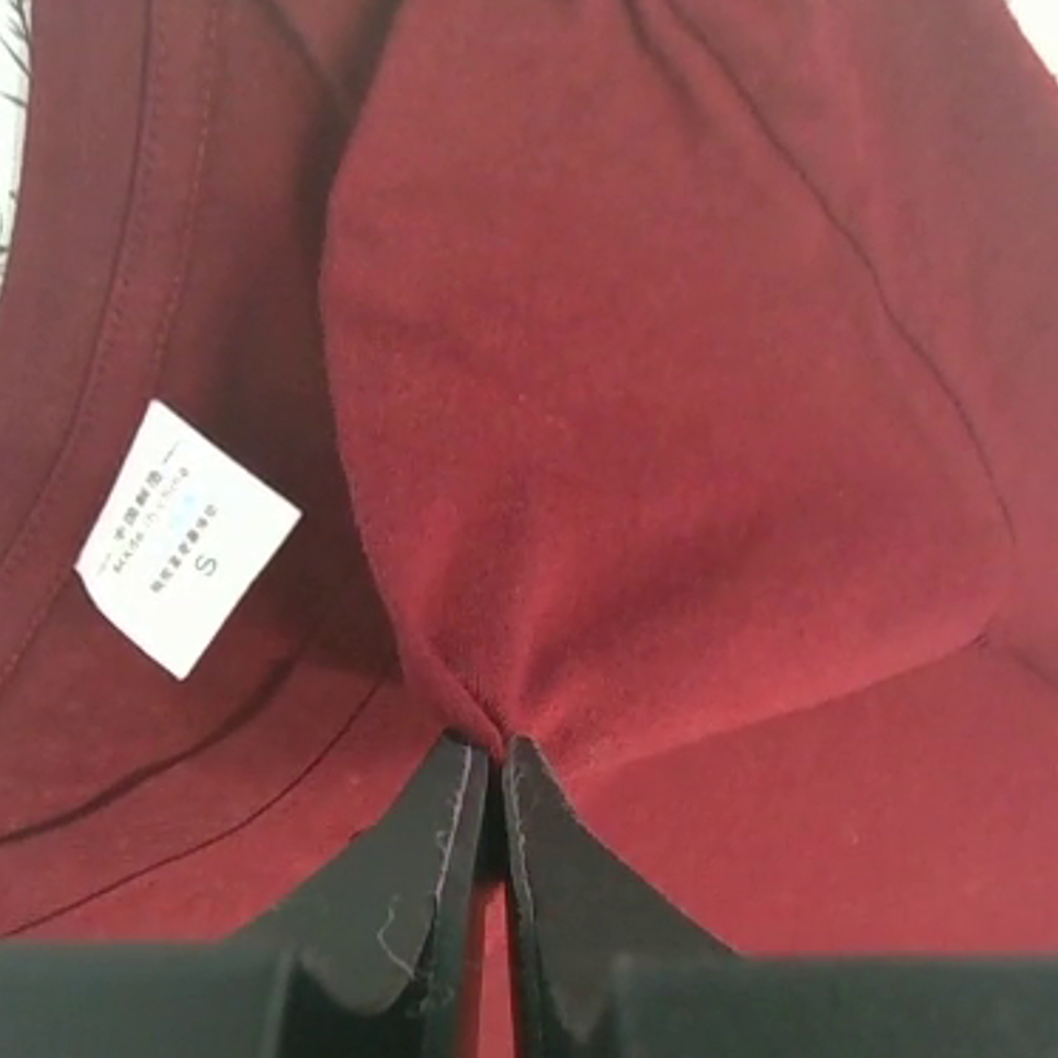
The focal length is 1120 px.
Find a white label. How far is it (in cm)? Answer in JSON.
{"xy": [188, 531], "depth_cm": 16.7}
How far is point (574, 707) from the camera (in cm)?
21.5
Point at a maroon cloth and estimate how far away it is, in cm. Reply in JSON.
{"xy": [693, 327], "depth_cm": 21.9}
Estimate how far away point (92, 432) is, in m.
0.172
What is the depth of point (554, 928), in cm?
8.2
